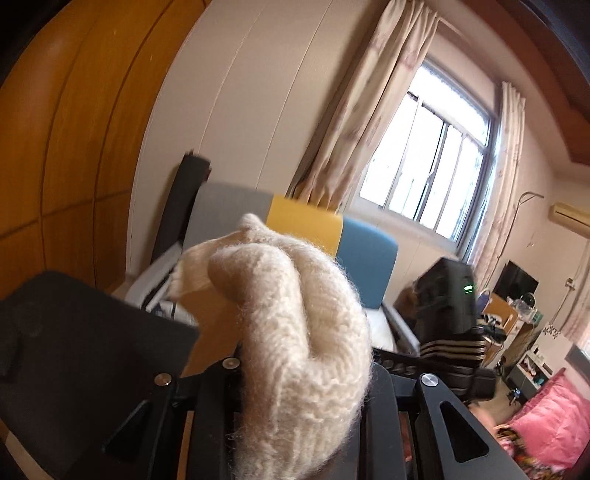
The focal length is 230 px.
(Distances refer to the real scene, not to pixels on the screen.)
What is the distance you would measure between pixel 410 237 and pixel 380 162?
59.4cm

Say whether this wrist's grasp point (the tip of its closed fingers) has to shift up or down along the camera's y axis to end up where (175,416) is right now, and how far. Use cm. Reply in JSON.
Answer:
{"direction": "down", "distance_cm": 2.4}

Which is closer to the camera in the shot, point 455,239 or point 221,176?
point 221,176

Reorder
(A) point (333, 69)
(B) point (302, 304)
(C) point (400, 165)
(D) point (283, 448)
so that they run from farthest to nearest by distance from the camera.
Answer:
(C) point (400, 165), (A) point (333, 69), (B) point (302, 304), (D) point (283, 448)

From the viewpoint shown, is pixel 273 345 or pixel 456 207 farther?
pixel 456 207

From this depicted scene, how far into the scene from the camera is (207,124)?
1099mm

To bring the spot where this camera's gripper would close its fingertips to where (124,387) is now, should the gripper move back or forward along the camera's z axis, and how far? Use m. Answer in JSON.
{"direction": "forward", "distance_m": 0.201}

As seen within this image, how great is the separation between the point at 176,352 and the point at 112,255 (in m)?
1.145

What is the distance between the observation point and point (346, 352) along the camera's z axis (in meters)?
0.069

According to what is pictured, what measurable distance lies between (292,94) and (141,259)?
1.470m

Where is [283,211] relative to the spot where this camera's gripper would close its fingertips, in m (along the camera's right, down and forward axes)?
(-0.051, -0.257, 0.988)

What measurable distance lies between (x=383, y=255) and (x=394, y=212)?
43.9 centimetres

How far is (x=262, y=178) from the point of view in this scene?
125.6cm

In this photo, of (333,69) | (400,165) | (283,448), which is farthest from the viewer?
(400,165)

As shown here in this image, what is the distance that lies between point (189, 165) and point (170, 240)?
41.9 centimetres

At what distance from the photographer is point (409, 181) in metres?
1.457

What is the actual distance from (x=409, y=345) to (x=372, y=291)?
15.58 inches

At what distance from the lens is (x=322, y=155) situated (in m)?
1.134

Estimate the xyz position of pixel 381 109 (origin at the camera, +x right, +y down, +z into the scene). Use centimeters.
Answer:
(48.9, -81.2, 100.0)

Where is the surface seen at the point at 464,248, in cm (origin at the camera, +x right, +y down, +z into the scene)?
(150.8, -6.4, 158.9)

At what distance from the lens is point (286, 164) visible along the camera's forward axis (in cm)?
124.3

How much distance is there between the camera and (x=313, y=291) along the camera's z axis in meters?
0.088

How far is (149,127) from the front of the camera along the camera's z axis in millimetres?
1044

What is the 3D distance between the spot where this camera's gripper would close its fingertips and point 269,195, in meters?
1.062

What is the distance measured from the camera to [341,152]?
1.113 meters
